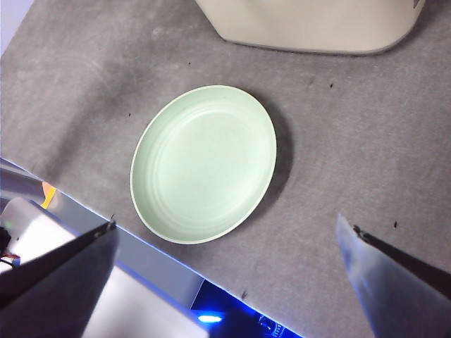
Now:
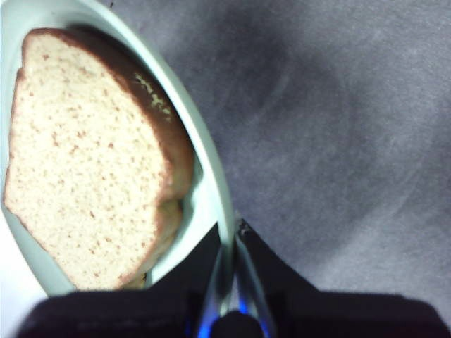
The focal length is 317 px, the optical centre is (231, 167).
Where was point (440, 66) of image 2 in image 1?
[297, 110]
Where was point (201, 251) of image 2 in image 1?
on the gripper
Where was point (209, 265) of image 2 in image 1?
on the gripper
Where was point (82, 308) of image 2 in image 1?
on the gripper
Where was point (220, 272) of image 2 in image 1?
on the gripper
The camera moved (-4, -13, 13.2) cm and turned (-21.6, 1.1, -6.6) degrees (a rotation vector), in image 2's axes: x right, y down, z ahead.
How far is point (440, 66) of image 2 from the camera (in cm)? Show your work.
Same point in image 1: (297, 110)
Lens distortion: small
With the camera's turn undone = (297, 110) rotated by (21.6, -1.1, 6.6) degrees = (315, -19)
Parallax in x = 315 - 440 = -125 px
Pixels from centre = 315 - 231 = 84 px
Depth = (focal length × move right - pixels from centre × move ahead) / parallax = (317 × (-4) - 84 × 13.2) / (-125) = (-1268 - 1108.8) / (-125) = -2376.8 / (-125) = 19.0 cm
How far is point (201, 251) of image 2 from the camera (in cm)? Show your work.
Same point in image 1: it moves with the camera, so can't triangulate
Estimated depth ≈ 10.1 cm
